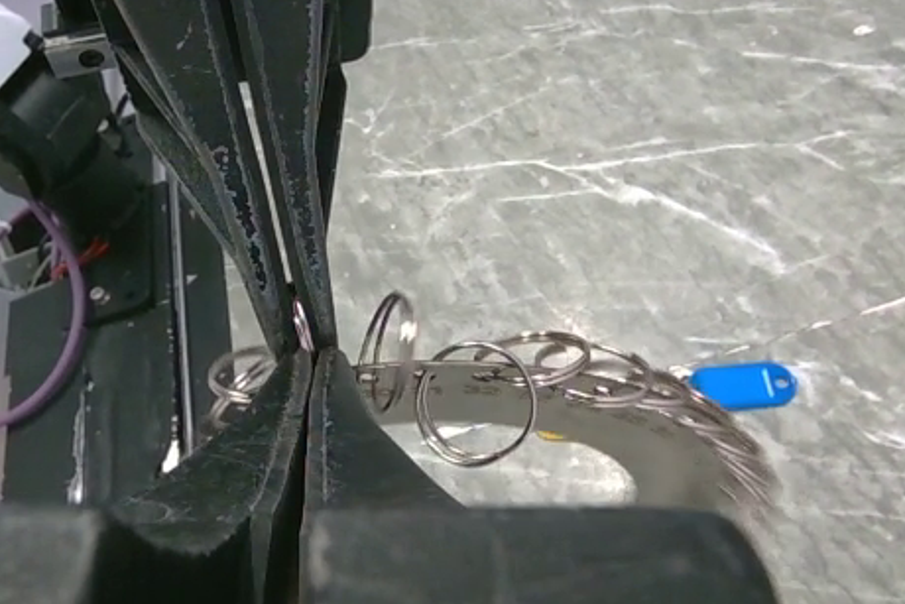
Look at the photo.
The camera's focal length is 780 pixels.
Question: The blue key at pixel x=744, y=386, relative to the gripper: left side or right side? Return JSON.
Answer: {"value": "right"}

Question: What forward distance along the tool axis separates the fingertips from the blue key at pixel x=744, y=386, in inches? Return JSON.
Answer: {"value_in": 4.6}

